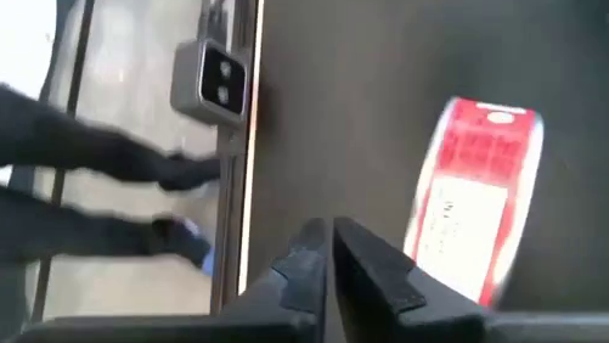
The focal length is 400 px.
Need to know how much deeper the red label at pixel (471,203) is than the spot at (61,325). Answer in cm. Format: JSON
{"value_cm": 8.0}
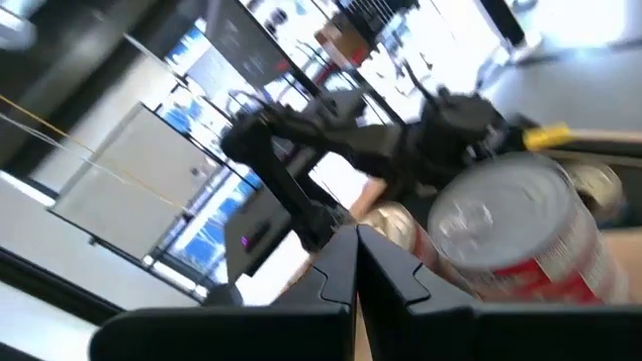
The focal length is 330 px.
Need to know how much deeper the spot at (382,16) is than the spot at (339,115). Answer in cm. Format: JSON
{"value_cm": 131.2}
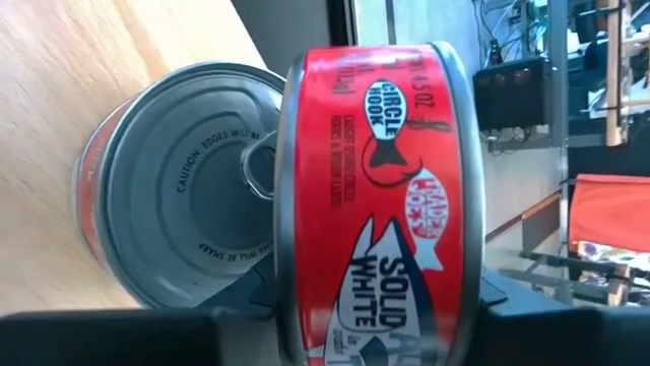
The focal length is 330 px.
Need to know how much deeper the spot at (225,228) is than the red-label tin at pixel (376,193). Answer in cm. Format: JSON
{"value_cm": 4.3}
